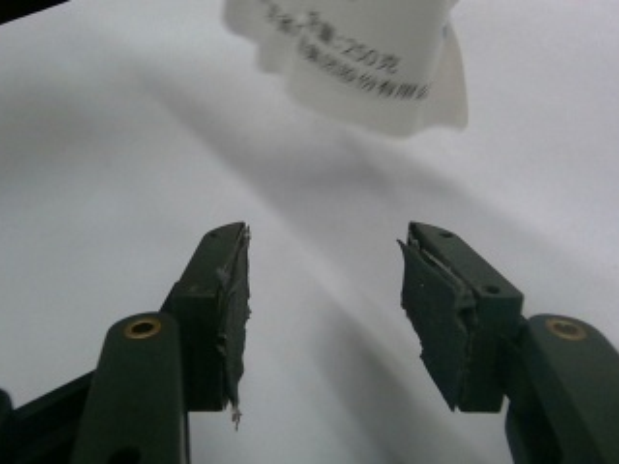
By my estimate, the spot at (x=387, y=341) is thirteen centimetres from the camera.
By my estimate, the spot at (x=209, y=312) is seven centimetres from the camera.
By my estimate, the spot at (x=258, y=283) is fifteen centimetres from the camera.
By my estimate, the spot at (x=264, y=422) is twelve centimetres from the camera.
